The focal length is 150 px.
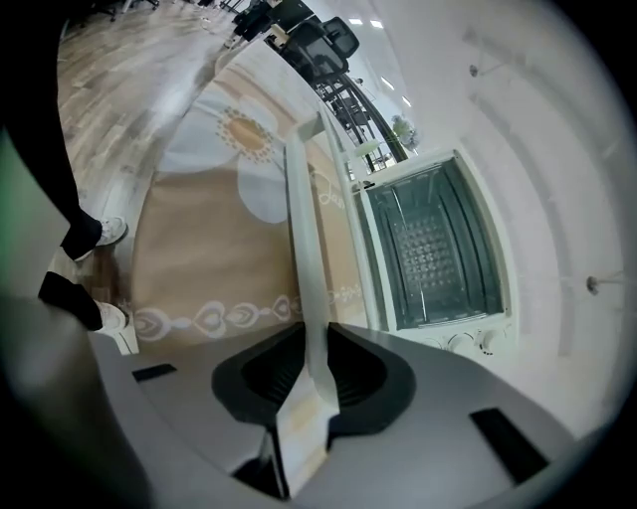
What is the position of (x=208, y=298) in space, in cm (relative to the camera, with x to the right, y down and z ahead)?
(-7.4, 3.2, 8.5)

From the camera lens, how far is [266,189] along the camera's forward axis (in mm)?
123

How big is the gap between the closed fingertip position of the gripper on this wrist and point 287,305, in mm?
22

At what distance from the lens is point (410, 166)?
275 mm

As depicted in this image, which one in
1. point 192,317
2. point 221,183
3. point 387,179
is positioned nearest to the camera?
point 192,317

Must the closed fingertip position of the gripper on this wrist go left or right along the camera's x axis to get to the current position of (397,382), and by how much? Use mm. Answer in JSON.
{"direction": "right", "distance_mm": 36}

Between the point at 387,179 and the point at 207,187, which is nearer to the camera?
the point at 207,187

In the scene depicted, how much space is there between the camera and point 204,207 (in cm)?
7.7

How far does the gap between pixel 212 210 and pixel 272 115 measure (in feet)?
0.581

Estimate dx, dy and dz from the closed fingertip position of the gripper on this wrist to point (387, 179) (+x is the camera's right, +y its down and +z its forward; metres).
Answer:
(0.164, -0.217, 0.200)

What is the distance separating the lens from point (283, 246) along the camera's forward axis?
0.410 feet

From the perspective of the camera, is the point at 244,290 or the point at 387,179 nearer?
the point at 244,290

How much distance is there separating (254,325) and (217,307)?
0.038 m

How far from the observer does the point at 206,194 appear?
7.9 centimetres

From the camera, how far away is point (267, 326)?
10.8cm

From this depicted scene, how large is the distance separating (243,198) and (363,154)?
730 mm

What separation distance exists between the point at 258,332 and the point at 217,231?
8.0 cm

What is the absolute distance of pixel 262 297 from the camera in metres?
0.096

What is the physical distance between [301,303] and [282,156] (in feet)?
0.529

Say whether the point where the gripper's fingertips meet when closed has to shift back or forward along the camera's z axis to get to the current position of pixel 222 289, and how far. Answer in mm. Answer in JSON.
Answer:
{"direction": "back", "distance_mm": 31}

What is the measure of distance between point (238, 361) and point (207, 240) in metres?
0.066

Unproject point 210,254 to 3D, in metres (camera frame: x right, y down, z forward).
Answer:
(-0.062, 0.002, 0.075)

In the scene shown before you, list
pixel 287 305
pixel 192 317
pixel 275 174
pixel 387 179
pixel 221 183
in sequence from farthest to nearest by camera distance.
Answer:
1. pixel 387 179
2. pixel 275 174
3. pixel 287 305
4. pixel 221 183
5. pixel 192 317

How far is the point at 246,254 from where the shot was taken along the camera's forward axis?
9.4cm

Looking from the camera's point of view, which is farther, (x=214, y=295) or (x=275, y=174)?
(x=275, y=174)

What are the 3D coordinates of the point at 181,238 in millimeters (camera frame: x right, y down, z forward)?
(-73, -7, 63)

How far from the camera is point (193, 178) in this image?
72mm
